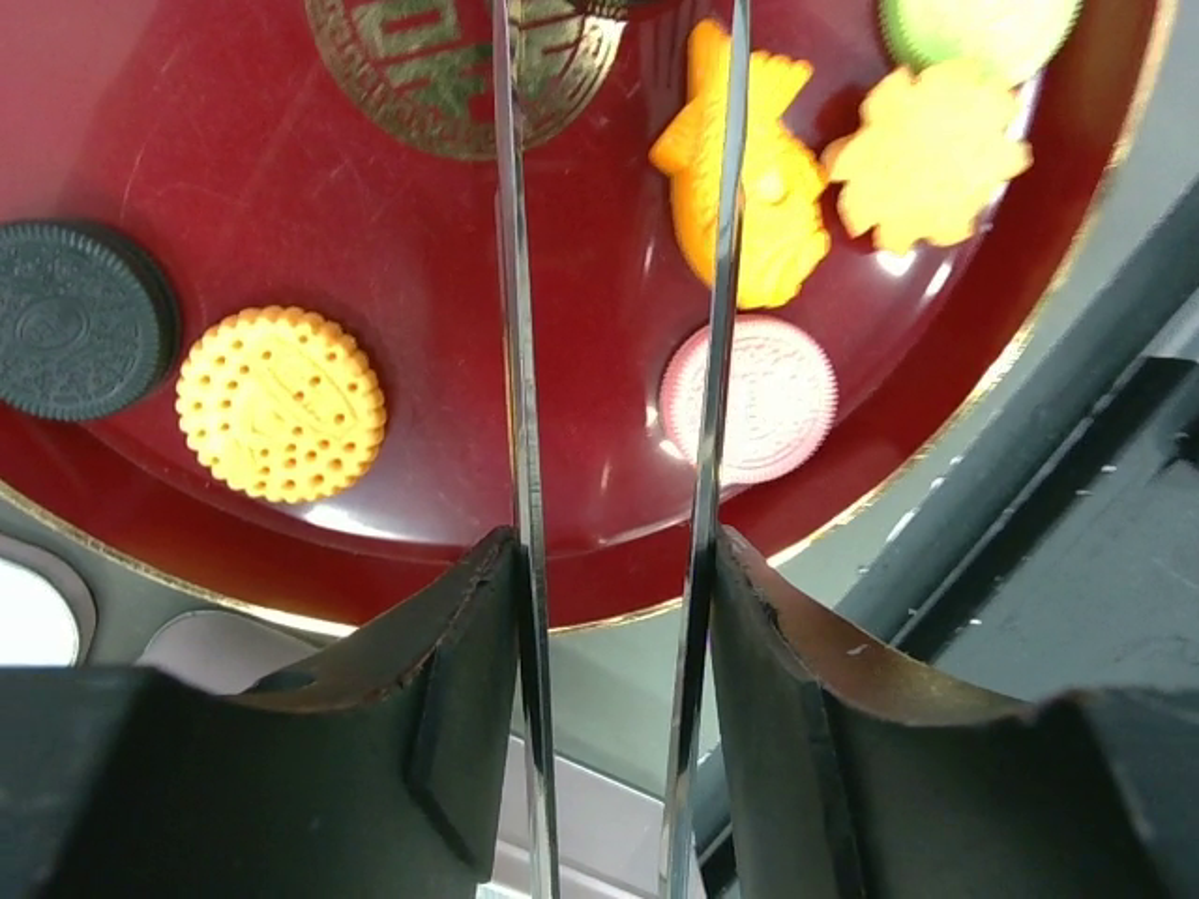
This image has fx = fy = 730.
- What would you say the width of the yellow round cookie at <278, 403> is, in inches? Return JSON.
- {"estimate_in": 1.9}
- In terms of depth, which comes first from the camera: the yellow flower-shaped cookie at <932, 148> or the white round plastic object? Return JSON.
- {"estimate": "yellow flower-shaped cookie"}
